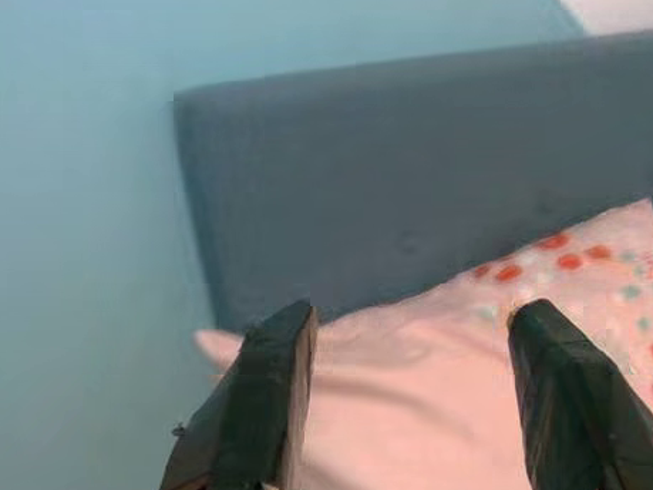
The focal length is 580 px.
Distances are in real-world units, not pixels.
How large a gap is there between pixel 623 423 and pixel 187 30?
1.961 feet

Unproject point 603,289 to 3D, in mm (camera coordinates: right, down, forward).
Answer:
(301, 49, 610)

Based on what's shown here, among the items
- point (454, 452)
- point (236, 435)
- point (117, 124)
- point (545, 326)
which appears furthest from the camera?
point (117, 124)

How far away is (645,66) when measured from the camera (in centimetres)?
77.1

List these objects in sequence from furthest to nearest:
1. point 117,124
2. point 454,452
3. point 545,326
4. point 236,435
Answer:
point 117,124, point 454,452, point 545,326, point 236,435

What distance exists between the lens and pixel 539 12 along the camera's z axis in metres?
0.764

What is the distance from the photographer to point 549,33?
0.779 metres

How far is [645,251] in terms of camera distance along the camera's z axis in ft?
2.196

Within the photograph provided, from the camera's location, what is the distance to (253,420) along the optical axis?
0.232 feet

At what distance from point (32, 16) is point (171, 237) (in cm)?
24.1

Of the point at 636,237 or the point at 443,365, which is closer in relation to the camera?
the point at 443,365

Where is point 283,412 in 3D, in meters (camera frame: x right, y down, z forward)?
(-0.005, 0.021, 0.072)

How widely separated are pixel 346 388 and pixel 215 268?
0.595 ft

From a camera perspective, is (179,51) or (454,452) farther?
(179,51)

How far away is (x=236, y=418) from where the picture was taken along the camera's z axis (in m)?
0.071

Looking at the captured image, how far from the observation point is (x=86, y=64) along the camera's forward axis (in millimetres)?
560

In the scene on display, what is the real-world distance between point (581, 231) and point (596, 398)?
70.7 cm

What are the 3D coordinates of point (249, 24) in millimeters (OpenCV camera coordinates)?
(-81, -231, 613)

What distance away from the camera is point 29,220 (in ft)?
1.880

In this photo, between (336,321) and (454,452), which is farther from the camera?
(336,321)

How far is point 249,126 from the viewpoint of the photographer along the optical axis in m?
0.557

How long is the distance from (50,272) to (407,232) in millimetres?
377

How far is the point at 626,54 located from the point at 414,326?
496mm
